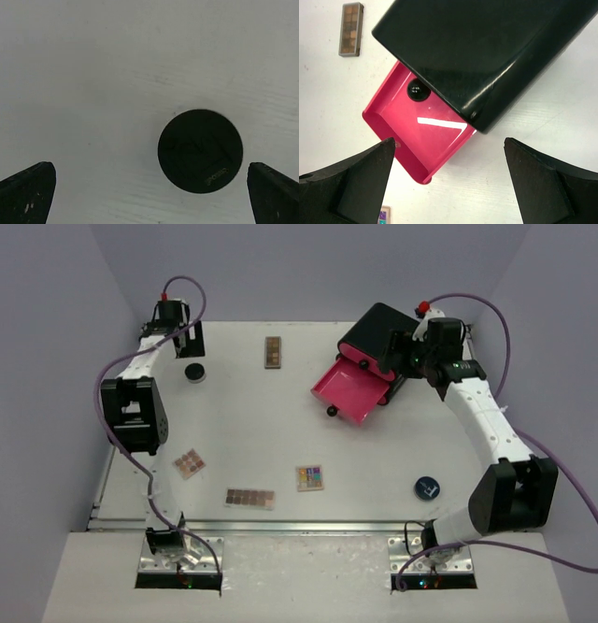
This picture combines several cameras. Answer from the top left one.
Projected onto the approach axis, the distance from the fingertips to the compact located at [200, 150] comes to five centimetres.
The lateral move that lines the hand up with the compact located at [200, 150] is three centimetres to the right.
